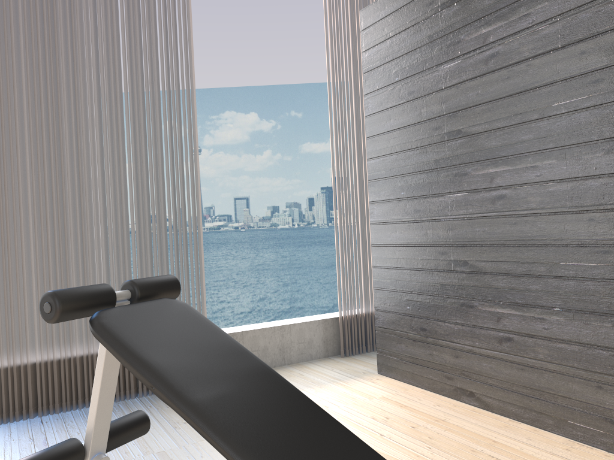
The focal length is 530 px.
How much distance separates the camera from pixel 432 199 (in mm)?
2677

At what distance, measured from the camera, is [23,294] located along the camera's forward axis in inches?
105

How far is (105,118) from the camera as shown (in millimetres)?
2864

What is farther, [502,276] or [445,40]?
[445,40]

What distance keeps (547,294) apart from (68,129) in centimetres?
241

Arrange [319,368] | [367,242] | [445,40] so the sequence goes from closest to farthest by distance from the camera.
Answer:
[445,40] < [319,368] < [367,242]

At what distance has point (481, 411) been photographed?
95.7 inches

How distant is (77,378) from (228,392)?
6.13 feet

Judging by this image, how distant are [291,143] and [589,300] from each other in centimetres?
3092

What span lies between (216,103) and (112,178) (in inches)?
1210

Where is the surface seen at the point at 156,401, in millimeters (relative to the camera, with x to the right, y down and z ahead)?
(-794, 908, 2811)

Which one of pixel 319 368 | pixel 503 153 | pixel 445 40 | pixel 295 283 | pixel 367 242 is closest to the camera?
pixel 503 153

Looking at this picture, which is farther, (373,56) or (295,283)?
(295,283)

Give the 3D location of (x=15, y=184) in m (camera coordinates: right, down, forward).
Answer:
(-1.44, -0.23, 2.64)

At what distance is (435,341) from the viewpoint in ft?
8.86

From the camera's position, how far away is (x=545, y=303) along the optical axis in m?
2.14

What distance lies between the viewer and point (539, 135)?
2131 millimetres

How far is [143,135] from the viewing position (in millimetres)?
2938

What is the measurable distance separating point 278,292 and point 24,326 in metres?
29.9

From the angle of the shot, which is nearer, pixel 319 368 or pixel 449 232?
pixel 449 232

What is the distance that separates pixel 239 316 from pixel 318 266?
5.66 m

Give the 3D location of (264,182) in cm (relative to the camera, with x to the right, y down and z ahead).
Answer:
(-261, -286, 3233)

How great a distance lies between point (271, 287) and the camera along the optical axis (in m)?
32.3
